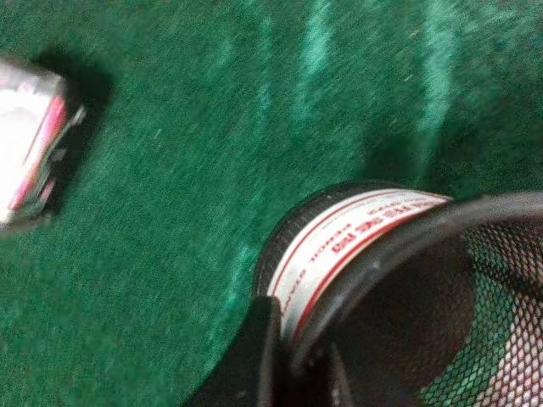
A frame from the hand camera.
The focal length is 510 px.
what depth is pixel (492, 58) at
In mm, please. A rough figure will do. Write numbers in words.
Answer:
Two hundred seventy-seven millimetres
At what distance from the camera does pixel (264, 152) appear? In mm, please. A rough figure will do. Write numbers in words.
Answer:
Two hundred seventy-nine millimetres
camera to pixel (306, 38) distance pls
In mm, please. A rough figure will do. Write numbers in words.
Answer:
Two hundred seventy-four millimetres
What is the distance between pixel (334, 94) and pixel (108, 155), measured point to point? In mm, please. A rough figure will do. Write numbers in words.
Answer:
One hundred twenty-five millimetres
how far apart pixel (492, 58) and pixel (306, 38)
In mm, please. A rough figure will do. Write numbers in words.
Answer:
Ninety-nine millimetres
